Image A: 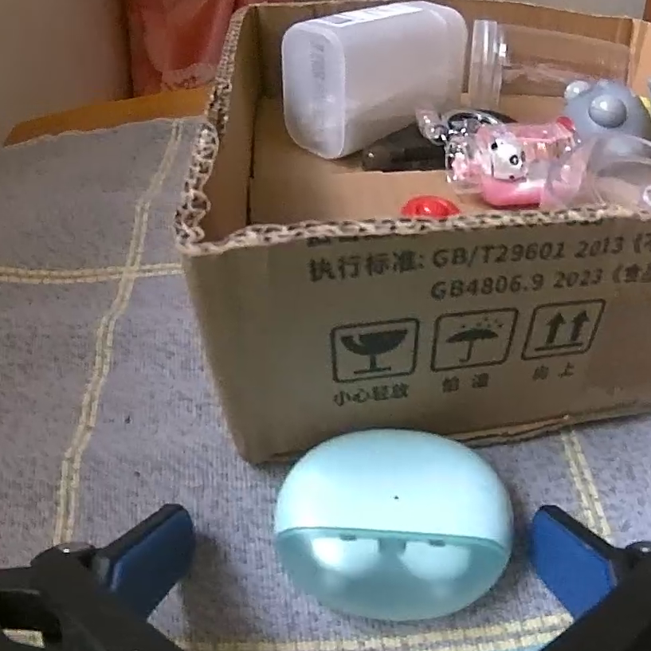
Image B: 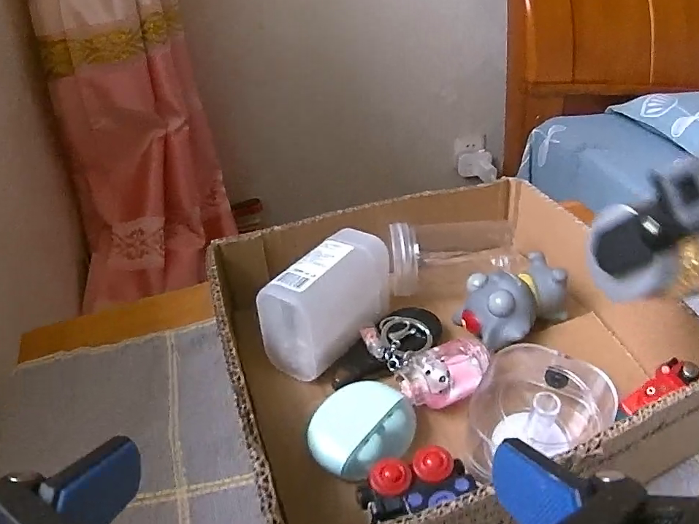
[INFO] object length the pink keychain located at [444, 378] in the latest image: 5.3 cm
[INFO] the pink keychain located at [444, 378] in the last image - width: 3.3 cm
